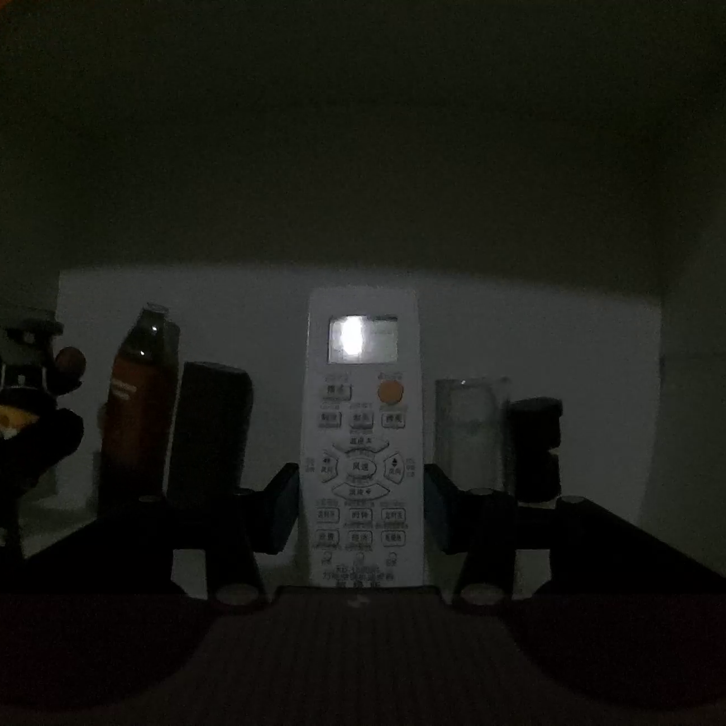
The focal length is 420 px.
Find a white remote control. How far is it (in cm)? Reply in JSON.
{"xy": [361, 436], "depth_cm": 13.7}
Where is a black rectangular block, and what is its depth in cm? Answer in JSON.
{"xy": [209, 430], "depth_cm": 17.8}
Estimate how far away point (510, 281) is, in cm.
17.3
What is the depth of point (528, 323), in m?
0.173
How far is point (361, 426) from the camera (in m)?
0.137
